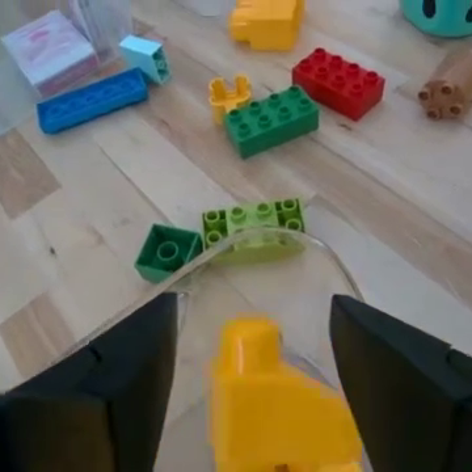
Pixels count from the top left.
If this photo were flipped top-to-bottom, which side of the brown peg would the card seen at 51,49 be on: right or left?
Left.
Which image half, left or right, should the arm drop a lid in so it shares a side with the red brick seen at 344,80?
Right.
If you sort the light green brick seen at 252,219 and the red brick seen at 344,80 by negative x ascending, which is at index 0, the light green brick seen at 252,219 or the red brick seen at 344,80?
The red brick.
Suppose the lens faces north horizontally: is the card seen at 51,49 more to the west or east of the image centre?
West.
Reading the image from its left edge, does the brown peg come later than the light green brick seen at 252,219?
Yes.
